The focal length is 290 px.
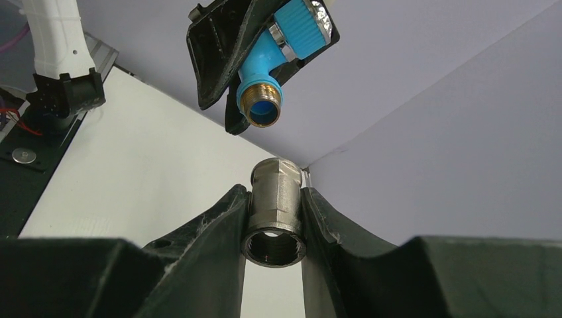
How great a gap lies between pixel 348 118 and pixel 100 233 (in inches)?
29.41

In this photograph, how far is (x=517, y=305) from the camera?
0.03 meters

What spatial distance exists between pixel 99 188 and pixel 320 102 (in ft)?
2.05

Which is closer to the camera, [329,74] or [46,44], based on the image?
[46,44]

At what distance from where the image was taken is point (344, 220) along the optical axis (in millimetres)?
95

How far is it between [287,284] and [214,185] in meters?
0.32

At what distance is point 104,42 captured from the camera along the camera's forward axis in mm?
700

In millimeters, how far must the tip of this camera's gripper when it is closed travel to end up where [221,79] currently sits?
86

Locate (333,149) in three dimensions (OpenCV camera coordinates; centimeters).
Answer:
(20.1, -3.0, 104.9)

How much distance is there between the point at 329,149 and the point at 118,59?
71.3cm

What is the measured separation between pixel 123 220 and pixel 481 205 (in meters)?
0.75

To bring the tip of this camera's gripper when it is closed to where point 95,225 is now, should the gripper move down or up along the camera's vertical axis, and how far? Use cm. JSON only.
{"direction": "down", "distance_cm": 10.1}

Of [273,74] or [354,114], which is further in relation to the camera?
[354,114]

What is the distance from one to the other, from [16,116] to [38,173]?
11.3 centimetres

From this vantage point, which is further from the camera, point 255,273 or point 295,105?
point 295,105

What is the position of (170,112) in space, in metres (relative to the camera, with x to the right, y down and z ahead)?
(-0.286, -0.120, 0.756)

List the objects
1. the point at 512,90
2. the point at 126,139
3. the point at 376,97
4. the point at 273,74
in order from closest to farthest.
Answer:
1. the point at 273,74
2. the point at 126,139
3. the point at 512,90
4. the point at 376,97

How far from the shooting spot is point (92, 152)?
556 millimetres

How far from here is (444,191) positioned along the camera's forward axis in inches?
27.63

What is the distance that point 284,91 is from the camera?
0.84 m

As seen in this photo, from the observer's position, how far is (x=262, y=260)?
116mm

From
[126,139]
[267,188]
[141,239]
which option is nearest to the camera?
[267,188]

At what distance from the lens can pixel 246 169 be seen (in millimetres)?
850

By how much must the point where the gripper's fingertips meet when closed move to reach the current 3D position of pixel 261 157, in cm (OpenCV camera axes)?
(-5.4, -1.9, 78.5)

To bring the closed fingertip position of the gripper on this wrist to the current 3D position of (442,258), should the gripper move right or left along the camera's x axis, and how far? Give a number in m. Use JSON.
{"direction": "right", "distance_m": 0.021}

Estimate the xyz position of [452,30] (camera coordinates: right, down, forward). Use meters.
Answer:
(0.449, -0.327, 0.728)

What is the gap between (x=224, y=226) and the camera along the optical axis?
0.09m
